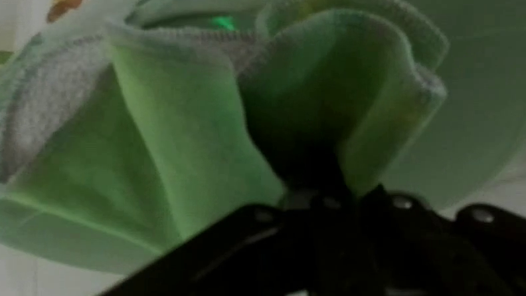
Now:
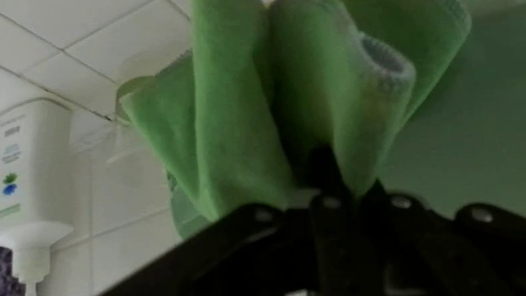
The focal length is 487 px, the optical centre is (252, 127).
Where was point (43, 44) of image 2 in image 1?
out of view
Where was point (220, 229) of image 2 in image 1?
on the gripper
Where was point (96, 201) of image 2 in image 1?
out of view
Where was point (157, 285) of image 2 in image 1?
on the gripper
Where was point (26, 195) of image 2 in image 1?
out of view
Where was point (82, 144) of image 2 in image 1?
out of view
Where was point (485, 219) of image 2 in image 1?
on the gripper
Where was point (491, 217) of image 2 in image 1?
on the gripper
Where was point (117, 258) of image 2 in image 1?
out of view
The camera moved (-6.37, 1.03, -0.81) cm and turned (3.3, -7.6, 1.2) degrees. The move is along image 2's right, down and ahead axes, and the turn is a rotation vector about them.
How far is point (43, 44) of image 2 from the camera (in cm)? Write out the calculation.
Same point in image 1: out of view, so can't triangulate
Depth ~ 42.3 cm
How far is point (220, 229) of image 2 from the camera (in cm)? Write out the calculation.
Same point in image 1: it moves with the camera, so can't triangulate
Depth ~ 11.4 cm
